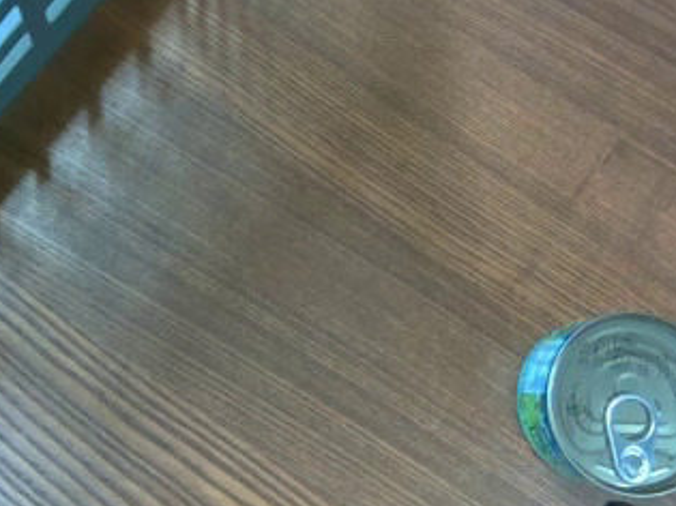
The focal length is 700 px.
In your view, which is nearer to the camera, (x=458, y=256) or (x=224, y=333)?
(x=224, y=333)

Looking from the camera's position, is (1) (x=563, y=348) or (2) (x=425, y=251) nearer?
(1) (x=563, y=348)

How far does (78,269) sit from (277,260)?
0.091m

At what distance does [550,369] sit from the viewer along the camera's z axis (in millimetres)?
298

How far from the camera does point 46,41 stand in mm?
292

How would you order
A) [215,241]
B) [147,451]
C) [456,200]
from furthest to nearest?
[456,200], [215,241], [147,451]

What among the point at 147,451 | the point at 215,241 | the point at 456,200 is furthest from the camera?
the point at 456,200

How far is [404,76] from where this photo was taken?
1.135 ft

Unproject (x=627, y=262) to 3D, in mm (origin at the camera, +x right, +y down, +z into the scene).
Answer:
(134, 5, 346)

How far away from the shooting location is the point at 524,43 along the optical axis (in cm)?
35.9

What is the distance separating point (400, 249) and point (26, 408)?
7.20 inches

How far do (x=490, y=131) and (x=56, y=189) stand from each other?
20.5cm

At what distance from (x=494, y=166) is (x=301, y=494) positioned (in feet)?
0.580

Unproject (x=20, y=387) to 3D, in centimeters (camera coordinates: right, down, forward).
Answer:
(-14.0, 5.9, 28.8)

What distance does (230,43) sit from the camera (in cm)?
33.5

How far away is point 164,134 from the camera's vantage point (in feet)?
1.053

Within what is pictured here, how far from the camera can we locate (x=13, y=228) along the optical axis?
0.301m

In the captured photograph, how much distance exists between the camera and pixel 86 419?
0.291 meters

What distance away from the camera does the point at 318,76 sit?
1.112 feet

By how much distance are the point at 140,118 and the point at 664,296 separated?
0.258 m

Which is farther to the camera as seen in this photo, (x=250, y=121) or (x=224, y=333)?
(x=250, y=121)

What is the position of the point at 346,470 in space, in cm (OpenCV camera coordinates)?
(0.3, 9.6, 30.6)

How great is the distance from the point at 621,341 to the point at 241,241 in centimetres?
16.7
